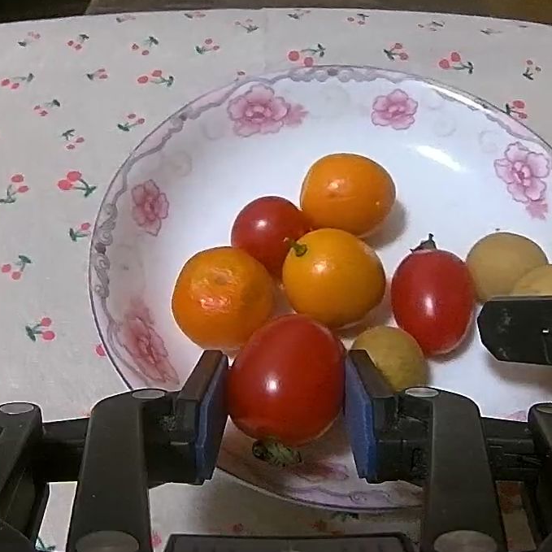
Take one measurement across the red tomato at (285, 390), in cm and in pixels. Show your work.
Actual span ≈ 3.3 cm
Opposite edges: (284, 448), (287, 314)
Apparent span = √((287 - 284)² + (448 - 314)²) = 134 px
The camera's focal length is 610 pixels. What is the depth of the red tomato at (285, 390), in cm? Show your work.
Depth = focal length · actual span / apparent span = 610 · 3.3 / 134 = 15.0 cm
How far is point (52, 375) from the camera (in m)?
0.20
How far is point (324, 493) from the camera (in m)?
0.15
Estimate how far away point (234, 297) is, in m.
0.19
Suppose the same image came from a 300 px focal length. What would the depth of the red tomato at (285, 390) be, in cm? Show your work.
Depth = focal length · actual span / apparent span = 300 · 3.3 / 134 = 7.4 cm
